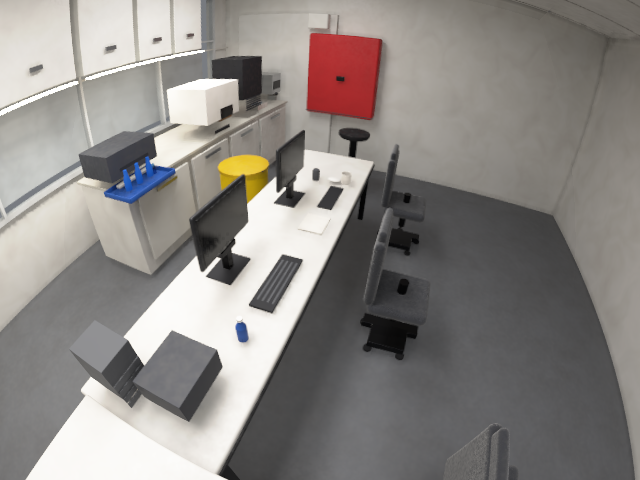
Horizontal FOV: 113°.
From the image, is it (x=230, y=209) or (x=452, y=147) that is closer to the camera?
(x=230, y=209)

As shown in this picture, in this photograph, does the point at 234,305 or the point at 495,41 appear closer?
the point at 234,305

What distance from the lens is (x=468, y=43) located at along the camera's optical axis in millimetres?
3502

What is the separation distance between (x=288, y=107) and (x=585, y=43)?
15.197ft

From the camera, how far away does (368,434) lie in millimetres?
1830

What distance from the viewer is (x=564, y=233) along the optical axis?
152.51 inches

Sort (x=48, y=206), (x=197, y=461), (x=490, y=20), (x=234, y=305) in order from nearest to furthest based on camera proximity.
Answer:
1. (x=197, y=461)
2. (x=234, y=305)
3. (x=48, y=206)
4. (x=490, y=20)

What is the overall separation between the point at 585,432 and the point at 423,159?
13.583 feet

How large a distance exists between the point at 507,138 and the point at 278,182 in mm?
3659

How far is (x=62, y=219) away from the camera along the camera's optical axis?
2669mm

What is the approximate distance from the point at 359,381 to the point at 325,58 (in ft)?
13.234

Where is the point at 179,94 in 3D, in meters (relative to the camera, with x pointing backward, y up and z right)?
(-2.896, 1.492, -1.441)

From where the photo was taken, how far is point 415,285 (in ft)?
7.354

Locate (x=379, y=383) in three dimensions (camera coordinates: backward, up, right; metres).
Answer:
(-2.148, -1.027, 0.426)

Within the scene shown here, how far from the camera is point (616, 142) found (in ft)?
8.718

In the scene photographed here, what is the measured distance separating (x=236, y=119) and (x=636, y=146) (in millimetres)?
4827

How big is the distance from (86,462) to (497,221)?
15.727 ft

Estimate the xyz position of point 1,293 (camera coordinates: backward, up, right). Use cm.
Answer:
(-200.9, -51.0, -303.6)

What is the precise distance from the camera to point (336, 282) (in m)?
2.975

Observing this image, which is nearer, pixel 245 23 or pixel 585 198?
pixel 585 198

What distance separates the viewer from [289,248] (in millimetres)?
2120

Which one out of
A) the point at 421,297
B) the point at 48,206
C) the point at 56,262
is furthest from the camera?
the point at 56,262

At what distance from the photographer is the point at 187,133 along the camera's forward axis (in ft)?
11.143
